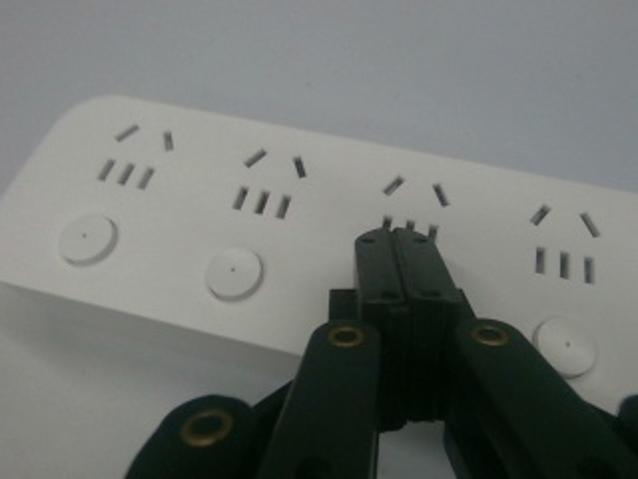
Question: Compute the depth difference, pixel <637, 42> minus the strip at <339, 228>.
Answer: Pixel <637, 42> is farther by 7.7 cm.

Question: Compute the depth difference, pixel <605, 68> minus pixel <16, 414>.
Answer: Pixel <605, 68> is farther by 5.8 cm.

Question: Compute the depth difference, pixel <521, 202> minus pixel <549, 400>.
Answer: Pixel <521, 202> is farther by 6.3 cm.

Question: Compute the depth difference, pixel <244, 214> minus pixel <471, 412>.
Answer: Pixel <244, 214> is farther by 5.4 cm.

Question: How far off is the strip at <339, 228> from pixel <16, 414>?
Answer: roughly 10.8 cm

